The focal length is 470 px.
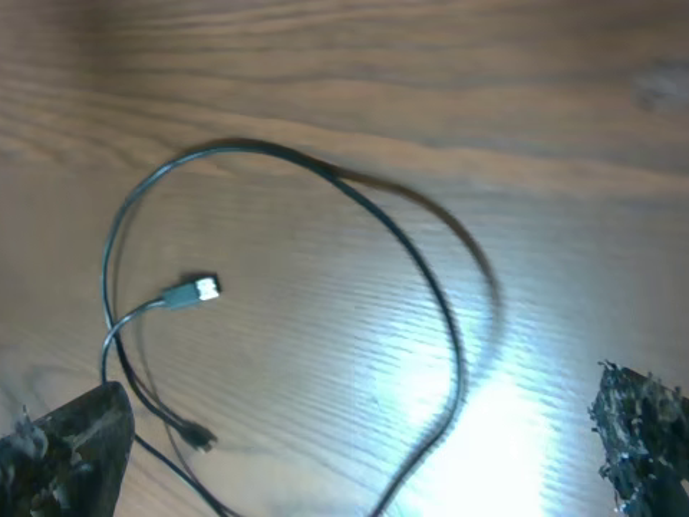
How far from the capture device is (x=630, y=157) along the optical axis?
179 millimetres

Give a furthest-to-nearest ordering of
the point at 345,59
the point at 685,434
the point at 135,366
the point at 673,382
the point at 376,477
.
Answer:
the point at 135,366 → the point at 376,477 → the point at 345,59 → the point at 673,382 → the point at 685,434

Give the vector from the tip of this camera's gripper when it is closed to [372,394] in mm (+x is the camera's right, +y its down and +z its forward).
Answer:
(15, 41, 165)

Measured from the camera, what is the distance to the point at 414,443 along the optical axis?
0.831ft

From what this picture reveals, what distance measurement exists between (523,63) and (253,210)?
16.3 cm

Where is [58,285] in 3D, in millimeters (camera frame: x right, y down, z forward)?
(-245, 23, 399)

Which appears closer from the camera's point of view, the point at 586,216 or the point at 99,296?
the point at 586,216

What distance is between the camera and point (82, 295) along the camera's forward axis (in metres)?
0.383

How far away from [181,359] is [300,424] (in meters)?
0.105

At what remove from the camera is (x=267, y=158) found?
0.265 metres

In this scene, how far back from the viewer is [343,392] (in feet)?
0.886

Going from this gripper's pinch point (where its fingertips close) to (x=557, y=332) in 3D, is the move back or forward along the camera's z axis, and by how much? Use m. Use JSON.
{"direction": "forward", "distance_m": 0.110}

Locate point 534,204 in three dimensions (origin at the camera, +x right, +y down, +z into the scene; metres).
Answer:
(0.082, -0.023, 0.200)

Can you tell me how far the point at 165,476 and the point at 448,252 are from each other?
0.303 m

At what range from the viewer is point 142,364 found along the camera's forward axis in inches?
14.17

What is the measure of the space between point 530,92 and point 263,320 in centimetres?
19.4

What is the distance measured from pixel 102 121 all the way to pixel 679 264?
352 mm

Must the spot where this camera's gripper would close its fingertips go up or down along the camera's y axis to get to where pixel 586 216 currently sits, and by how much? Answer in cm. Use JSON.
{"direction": "up", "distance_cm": 5.2}

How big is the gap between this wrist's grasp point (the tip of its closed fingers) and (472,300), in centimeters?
14.1

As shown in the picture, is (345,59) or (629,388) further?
(345,59)

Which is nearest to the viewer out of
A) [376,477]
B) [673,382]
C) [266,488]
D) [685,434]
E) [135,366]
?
[685,434]

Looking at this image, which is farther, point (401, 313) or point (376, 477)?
point (376, 477)

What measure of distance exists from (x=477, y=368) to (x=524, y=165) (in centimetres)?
9.8

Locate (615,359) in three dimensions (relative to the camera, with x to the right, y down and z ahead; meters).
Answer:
(0.115, 0.043, 0.196)

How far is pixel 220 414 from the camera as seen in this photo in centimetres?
32.8

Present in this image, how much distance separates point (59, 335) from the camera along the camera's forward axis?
1.355 ft

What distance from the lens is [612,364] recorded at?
19.5 cm
